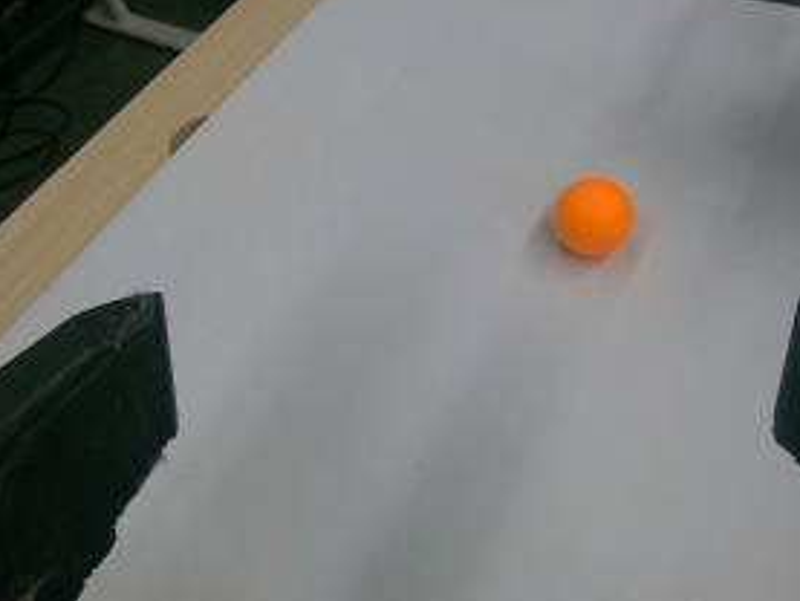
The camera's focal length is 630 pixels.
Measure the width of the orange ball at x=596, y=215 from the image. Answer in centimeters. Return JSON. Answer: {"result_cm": 3.7}
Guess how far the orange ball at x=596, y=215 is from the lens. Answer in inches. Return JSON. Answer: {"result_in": 12.1}
